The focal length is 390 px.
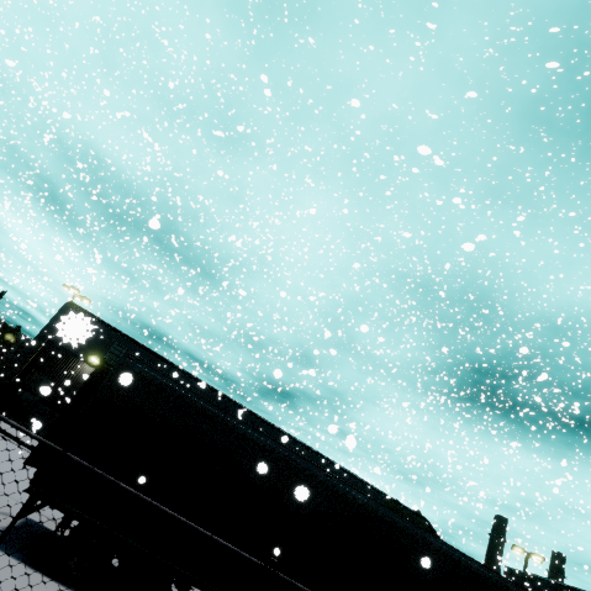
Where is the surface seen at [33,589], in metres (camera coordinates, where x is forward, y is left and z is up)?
(5.49, 3.84, -4.30)

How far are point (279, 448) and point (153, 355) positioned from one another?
2076cm

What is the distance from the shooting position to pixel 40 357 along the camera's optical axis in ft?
78.8

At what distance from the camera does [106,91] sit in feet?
23.6

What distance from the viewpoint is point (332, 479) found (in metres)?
8.34

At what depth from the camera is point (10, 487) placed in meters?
10.9

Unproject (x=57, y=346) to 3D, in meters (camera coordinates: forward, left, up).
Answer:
(24.59, 15.49, -3.30)

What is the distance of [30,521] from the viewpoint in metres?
8.19

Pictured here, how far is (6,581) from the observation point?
5262mm

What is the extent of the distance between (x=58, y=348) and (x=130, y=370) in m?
20.8

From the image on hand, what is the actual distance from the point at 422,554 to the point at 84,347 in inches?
933

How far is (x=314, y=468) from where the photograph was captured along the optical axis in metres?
8.29

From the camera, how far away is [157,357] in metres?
26.6

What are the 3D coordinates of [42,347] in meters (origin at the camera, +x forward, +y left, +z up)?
(24.25, 16.25, -3.34)

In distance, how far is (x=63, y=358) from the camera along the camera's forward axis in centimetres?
2449

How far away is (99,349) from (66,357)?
201cm

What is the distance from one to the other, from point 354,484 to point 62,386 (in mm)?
21128

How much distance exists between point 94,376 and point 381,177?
30.3 feet
